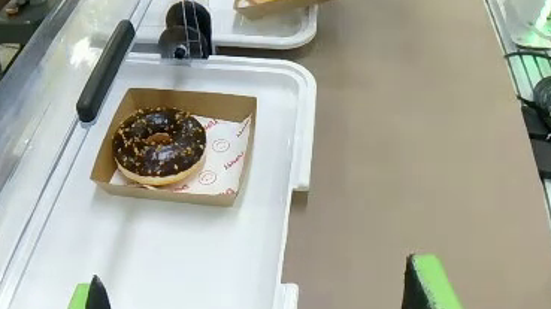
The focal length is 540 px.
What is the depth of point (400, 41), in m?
0.725
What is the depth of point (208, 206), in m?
0.505
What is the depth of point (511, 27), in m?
0.923
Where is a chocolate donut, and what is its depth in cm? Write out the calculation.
Location: (160, 141)
Edges: (112, 147), (205, 147)
Size in pixels = 205 - 112 = 93 px
Real size ≈ 9.5 cm
Depth = focal length · real size / size in pixels = 540 · 9.5 / 93 = 55.2 cm
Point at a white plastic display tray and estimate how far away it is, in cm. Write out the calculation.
Location: (190, 272)
Edges: (20, 248), (280, 274)
Size in pixels = √((280 - 20)² + (274 - 248)²) = 261 px
Real size ≈ 23.5 cm
Depth = focal length · real size / size in pixels = 540 · 23.5 / 261 = 48.6 cm
